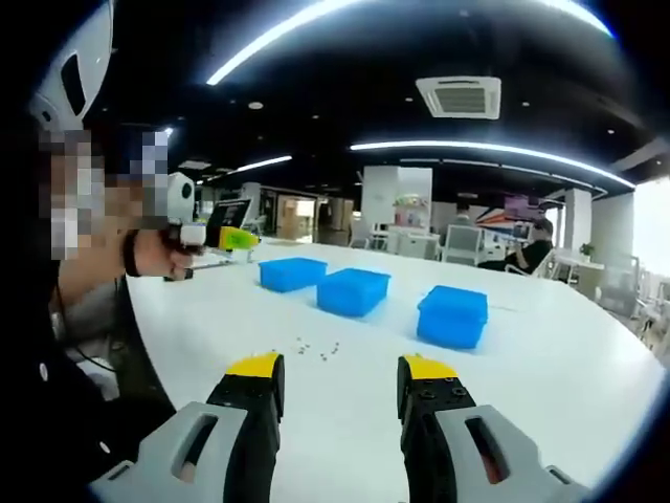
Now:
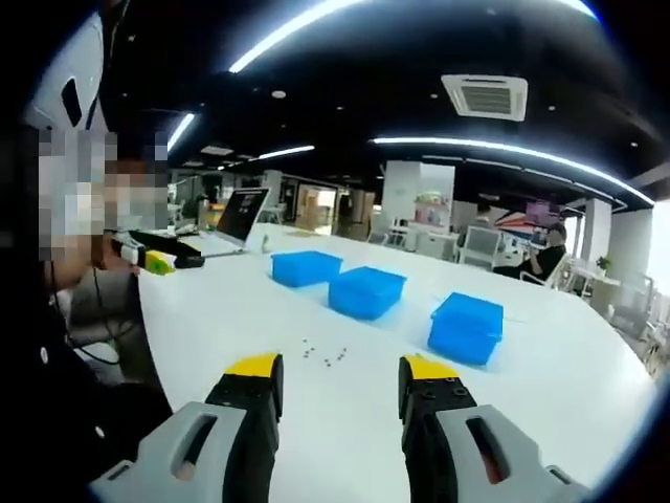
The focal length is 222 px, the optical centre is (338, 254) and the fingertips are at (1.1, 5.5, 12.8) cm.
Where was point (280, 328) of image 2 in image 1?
[272, 329]
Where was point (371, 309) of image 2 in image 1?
[358, 307]
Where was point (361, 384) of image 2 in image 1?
[357, 373]
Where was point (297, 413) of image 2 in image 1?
[296, 409]
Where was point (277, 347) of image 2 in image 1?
[272, 346]
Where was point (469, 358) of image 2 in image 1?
[457, 344]
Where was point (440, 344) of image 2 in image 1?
[428, 332]
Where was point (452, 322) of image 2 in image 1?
[439, 312]
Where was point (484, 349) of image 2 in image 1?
[471, 334]
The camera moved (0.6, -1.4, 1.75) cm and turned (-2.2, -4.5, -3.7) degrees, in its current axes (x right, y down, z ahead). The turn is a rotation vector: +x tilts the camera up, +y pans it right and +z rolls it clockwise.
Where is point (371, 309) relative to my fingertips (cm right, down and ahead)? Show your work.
In image 1: (358, 307)
Lens distortion: small
Corrected for the turn = (358, 307) rotated by (2.2, 4.5, 3.7) degrees = (372, 300)
Shift in y = 300 - 309 = -9 px, too small to triangulate
Depth by eye ≈ 38.9 cm
Right of the camera ≈ 5.8 cm
Down from the camera ≈ 9.9 cm
From the fingertips = (right, down, depth) - fingertips = (5.8, 9.9, 38.9) - (1.1, 5.5, 12.8) = (4.7, 4.4, 26.1) cm
Would closing now pinch that exact spot? no
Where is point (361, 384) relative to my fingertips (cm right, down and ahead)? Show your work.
In image 1: (357, 373)
Lens distortion: too large to triangulate
Depth by eye ≈ 23.1 cm
Right of the camera ≈ 2.7 cm
Down from the camera ≈ 15.3 cm
From the fingertips = (right, down, depth) - fingertips = (2.7, 15.3, 23.1) - (1.1, 5.5, 12.8) = (1.6, 9.8, 10.3) cm
Would closing now pinch that exact spot? no
